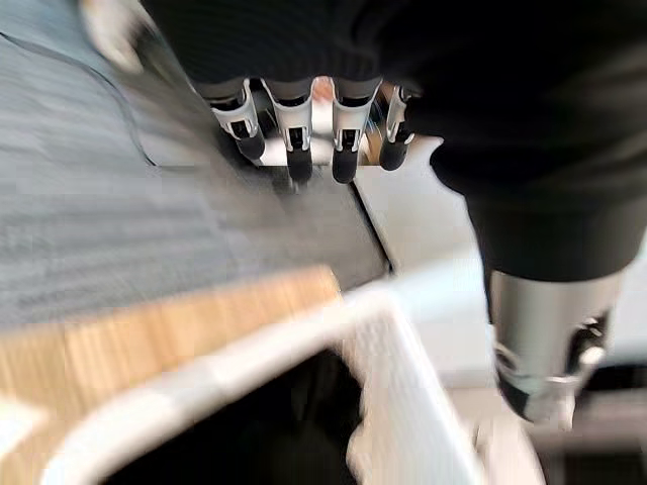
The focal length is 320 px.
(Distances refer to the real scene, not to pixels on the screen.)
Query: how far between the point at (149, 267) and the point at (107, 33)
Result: ~59.3 cm.
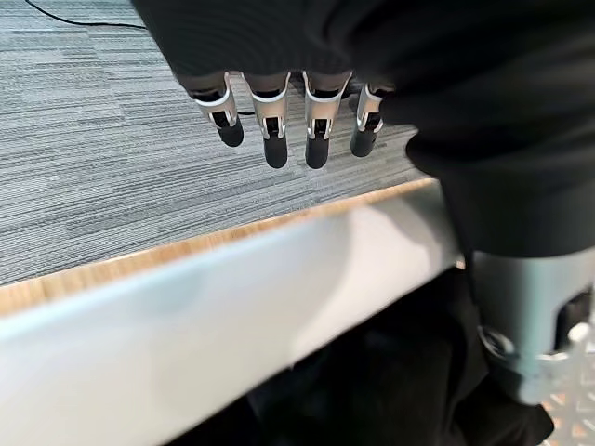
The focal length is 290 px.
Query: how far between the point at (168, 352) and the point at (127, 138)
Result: ~68.2 cm.
